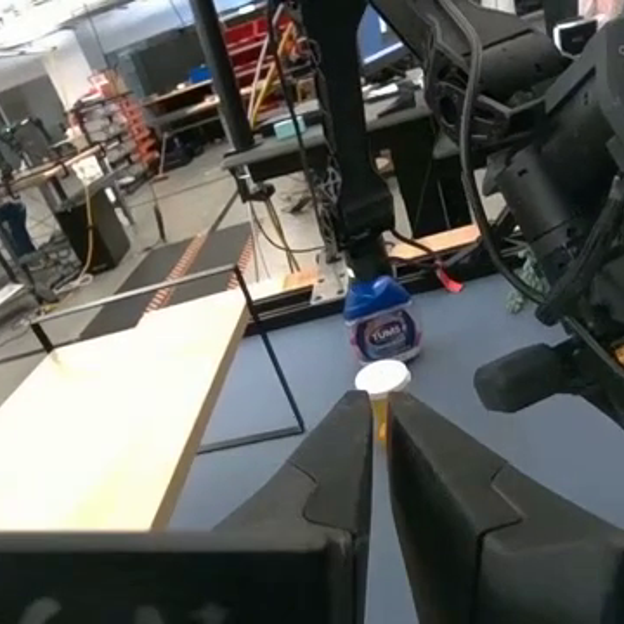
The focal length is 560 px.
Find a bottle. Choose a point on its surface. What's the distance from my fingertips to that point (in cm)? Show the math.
Where the fingertips would meet: pixel (379, 415), depth ≈ 11.0 cm
Bottle: pixel (385, 337), depth ≈ 56.9 cm
Ahead = object depth - fingertip depth = 56.9 - 11.0 = 45.9 cm
Right of the fingertips ≈ 4.9 cm
Down from the fingertips ≈ 0.1 cm
Straight-line distance = sqrt(ahead^2 + right^2 + down^2) = sqrt(45.9^2 + 4.9^2 + 0.1^2) = 46.2 cm
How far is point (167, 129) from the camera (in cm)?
428.4
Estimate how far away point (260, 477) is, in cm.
49.8
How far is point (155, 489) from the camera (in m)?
0.294
